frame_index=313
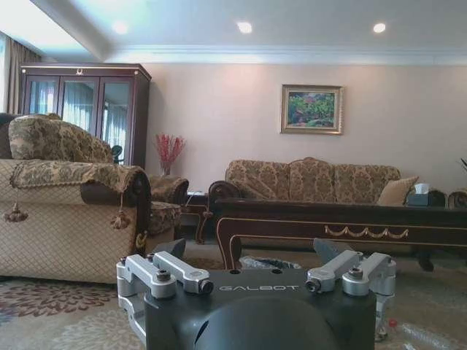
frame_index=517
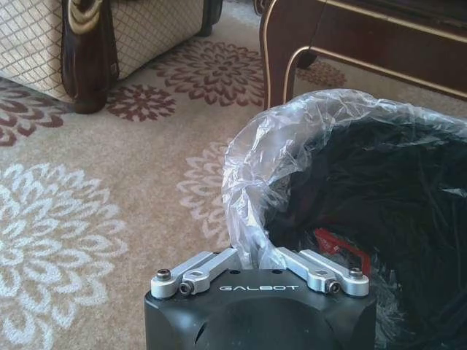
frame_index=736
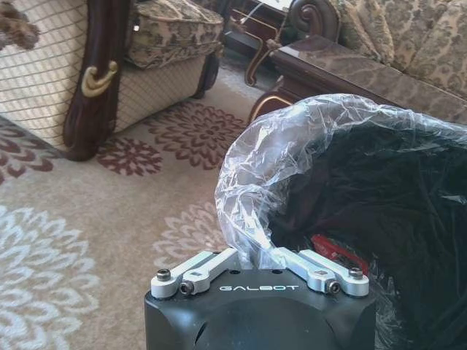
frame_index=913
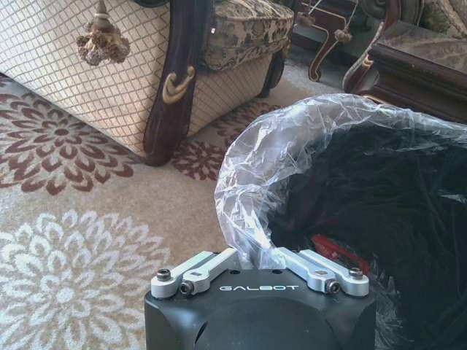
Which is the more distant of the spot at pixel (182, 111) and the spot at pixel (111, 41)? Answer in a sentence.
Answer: That's the spot at pixel (182, 111).
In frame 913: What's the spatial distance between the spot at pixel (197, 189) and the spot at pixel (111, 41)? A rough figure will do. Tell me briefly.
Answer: ~0.5 meters
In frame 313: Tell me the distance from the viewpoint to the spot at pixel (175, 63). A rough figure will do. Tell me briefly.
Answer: 3.8 meters or so.
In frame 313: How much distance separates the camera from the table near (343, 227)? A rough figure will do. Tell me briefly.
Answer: 1.6 meters.
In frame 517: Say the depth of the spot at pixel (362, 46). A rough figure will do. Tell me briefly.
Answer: Approximately 0.6 meters.
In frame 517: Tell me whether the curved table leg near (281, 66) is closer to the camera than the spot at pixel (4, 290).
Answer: no
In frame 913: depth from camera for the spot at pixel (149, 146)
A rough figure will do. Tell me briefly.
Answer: 0.8 meters, roughly.
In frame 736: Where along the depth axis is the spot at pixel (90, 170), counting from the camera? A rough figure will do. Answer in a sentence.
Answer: I'd estimate 0.9 meters.
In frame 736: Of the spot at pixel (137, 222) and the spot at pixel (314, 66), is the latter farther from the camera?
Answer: no
